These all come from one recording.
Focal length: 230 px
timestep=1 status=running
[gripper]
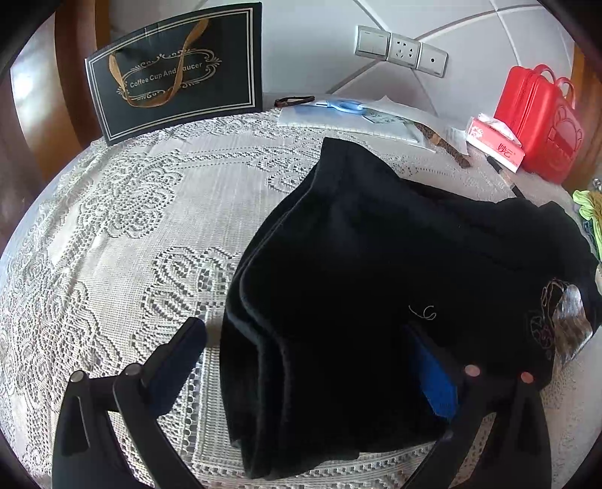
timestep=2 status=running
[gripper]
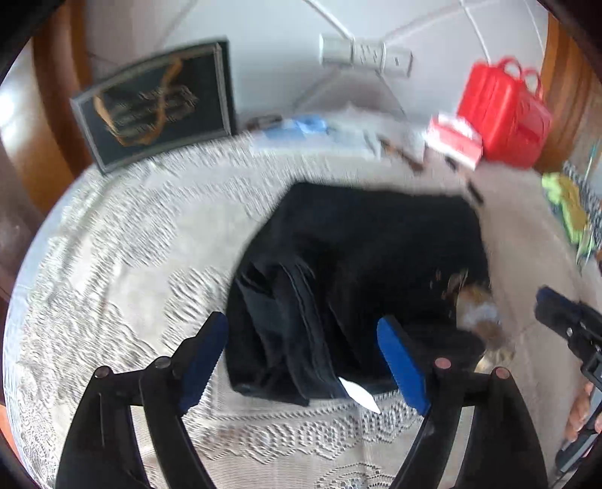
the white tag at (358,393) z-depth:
12.4 centimeters
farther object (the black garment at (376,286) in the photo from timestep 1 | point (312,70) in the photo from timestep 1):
Point (312,70) in the photo from timestep 1
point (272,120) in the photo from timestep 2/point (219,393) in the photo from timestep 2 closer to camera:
Point (219,393) in the photo from timestep 2
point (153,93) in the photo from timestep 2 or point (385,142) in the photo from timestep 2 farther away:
Point (385,142) in the photo from timestep 2
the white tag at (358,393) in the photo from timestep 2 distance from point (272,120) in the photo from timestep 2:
43.0 centimeters
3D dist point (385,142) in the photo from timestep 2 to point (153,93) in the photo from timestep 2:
38.7 centimeters
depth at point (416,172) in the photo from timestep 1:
21.2 centimeters
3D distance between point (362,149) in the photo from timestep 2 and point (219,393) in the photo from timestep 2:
37.1 centimeters
